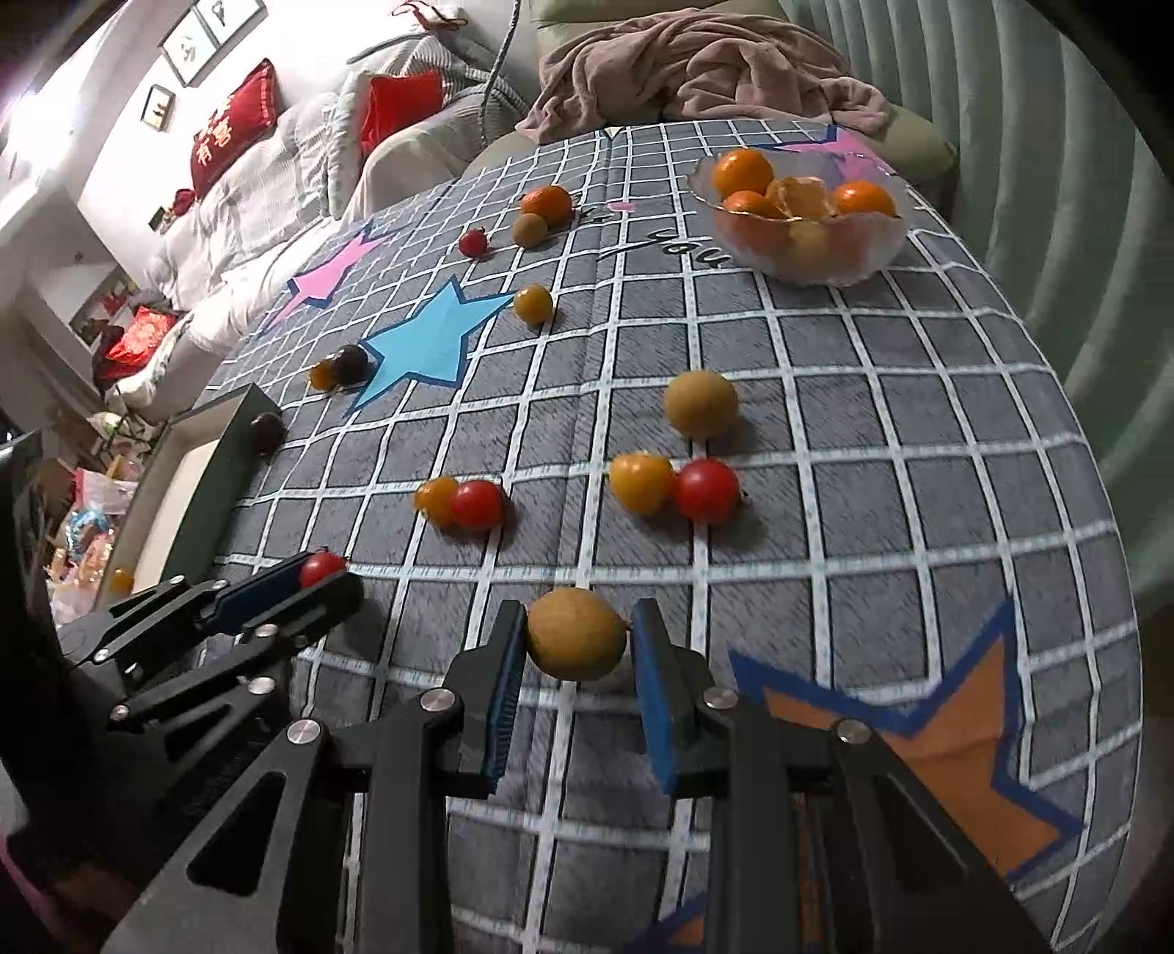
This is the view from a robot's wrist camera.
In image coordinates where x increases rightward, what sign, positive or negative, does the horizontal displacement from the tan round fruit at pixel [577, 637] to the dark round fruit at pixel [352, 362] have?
negative
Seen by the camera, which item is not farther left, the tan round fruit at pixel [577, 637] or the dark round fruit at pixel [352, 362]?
the tan round fruit
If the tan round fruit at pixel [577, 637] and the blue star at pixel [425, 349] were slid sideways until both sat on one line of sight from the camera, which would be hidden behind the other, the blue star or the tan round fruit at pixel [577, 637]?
the blue star
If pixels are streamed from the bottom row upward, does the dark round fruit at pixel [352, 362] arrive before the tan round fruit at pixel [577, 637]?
no
